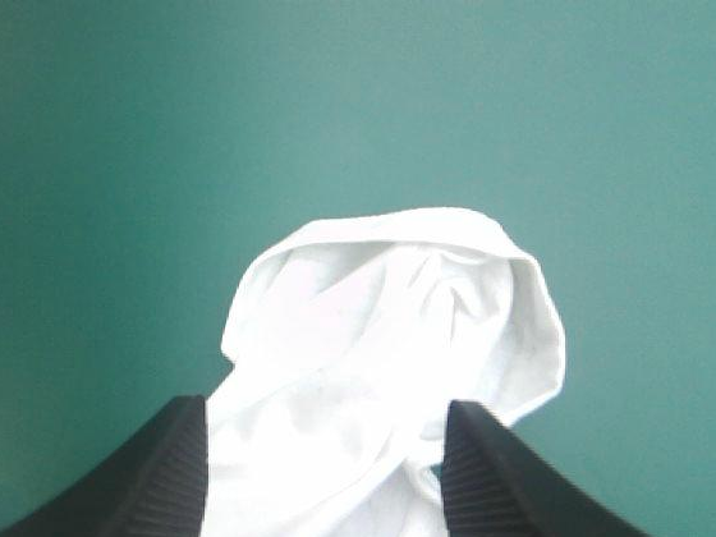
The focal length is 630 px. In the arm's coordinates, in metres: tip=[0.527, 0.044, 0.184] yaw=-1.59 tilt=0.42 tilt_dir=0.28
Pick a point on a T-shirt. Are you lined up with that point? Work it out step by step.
T-shirt: at (384, 321)
Going straight down, the gripper lands at: (357, 383)
Offset right in the picture ≈ 0.010 m
Offset up in the picture ≈ 0.021 m
Picture right, in the arm's axes = (cos(yaw), sin(yaw)) = (cos(-1.59), sin(-1.59)) = (-0.019, -1.000)
Picture up, in the arm's axes = (-sin(yaw), cos(yaw)) = (1.000, -0.019)
Move = offset right * picture right + offset up * picture up = 0.010 * (-0.019, -1.000) + 0.021 * (1.000, -0.019) = (0.021, -0.010) m
Goal = tip + move = (0.527, 0.044) + (0.021, -0.010) = (0.548, 0.034) m
Length of the move = sqrt(0.021^2 + (-0.010)^2) = 0.023 m
Lined up (within 0.02 m)? 0.023 >= 0.02, so no
